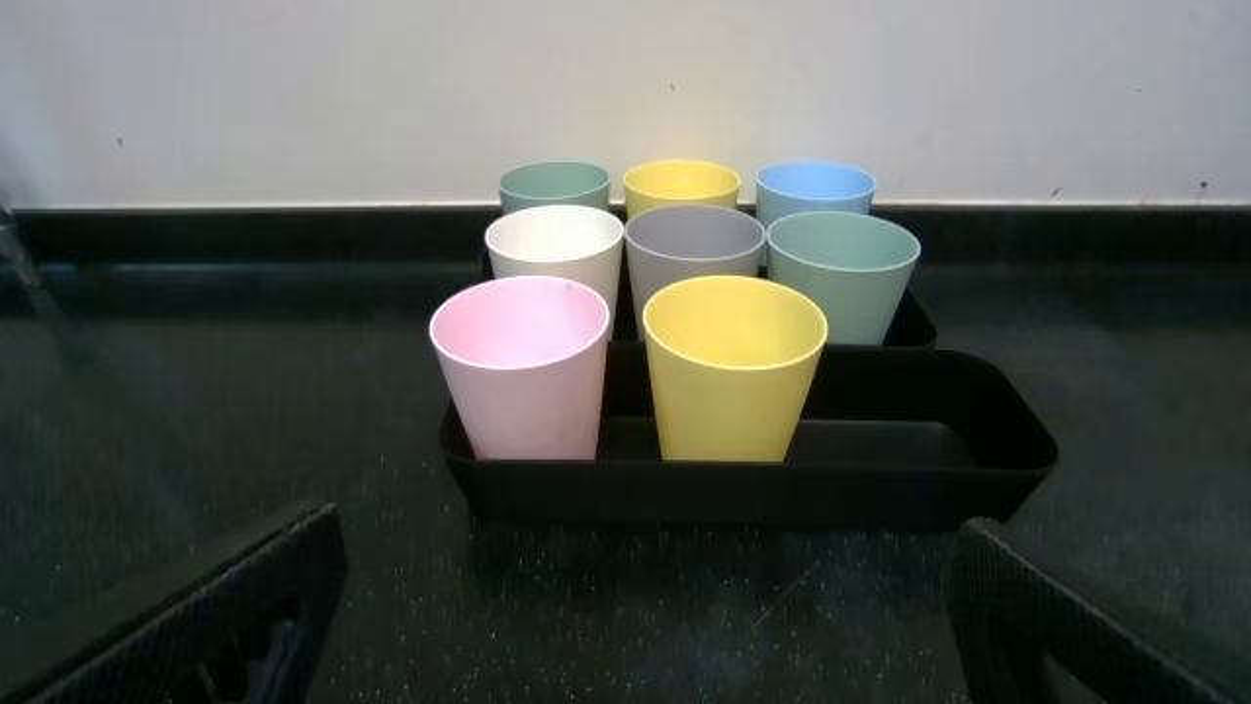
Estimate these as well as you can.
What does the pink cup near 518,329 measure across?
Roughly 65 mm.
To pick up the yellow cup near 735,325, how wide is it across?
Roughly 66 mm.
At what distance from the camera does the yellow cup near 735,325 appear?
Roughly 302 mm.
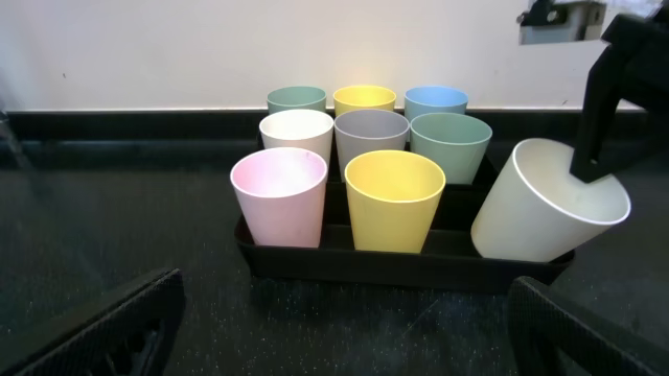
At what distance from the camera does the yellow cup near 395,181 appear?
Roughly 302 mm.
